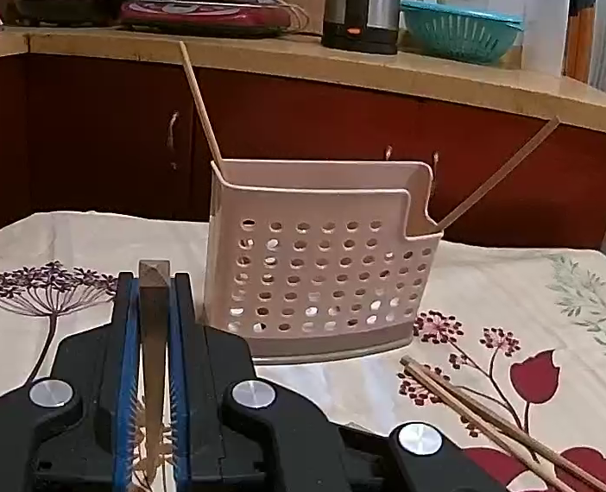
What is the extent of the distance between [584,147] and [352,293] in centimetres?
56.7

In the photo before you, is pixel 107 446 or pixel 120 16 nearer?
pixel 107 446

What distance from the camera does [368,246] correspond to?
394 millimetres

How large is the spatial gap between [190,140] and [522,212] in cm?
56.9

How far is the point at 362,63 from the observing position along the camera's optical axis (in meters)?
0.76

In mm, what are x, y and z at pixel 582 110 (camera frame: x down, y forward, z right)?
(-177, 716, 438)

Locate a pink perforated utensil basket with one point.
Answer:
(314, 261)

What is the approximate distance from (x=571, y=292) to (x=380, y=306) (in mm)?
309

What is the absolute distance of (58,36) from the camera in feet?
2.74

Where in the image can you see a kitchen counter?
(455, 89)

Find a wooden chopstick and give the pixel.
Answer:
(154, 293)

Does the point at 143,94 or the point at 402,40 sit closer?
the point at 143,94

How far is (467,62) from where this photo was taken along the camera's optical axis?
1.03m

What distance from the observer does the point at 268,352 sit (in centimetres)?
41.2

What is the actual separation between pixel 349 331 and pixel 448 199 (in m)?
0.47

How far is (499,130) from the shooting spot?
0.77m

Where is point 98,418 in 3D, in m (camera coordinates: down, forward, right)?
(0.026, 0.072, -0.028)

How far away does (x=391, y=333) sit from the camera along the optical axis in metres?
0.45

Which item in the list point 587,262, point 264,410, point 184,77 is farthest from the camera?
point 184,77

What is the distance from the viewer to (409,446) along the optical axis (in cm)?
7.1
